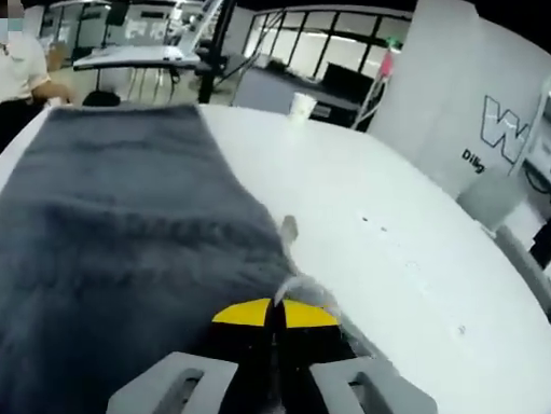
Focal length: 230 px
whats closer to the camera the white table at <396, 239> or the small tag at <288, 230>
small tag
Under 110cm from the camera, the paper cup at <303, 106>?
Yes.
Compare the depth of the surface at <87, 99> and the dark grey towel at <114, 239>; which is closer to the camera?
dark grey towel at <114, 239>
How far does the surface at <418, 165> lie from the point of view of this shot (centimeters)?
211.8
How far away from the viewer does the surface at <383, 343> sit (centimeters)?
16.5
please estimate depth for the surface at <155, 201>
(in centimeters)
21.6
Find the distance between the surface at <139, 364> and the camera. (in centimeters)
9.8
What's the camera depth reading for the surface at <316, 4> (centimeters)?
343.3
